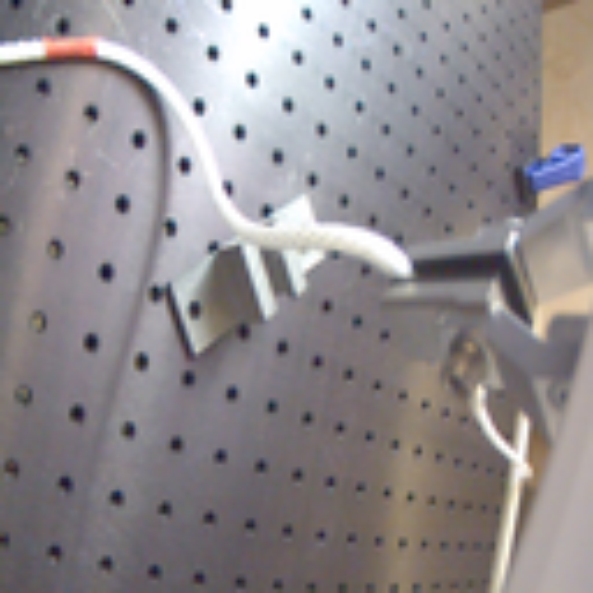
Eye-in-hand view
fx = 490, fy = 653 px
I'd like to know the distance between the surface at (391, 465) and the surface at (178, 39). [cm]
23.3 cm
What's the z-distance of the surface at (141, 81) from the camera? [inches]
8.4 in
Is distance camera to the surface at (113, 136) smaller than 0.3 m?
Yes
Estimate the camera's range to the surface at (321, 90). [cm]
27.8 cm
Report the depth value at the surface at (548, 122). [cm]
110.1 cm
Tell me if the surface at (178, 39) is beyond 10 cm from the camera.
Yes
